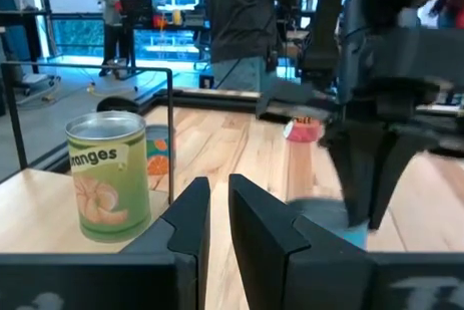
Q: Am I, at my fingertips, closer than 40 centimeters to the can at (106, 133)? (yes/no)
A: Yes
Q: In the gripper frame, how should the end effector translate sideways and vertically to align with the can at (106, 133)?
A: Left: 7.7 centimeters, down: 3.7 centimeters
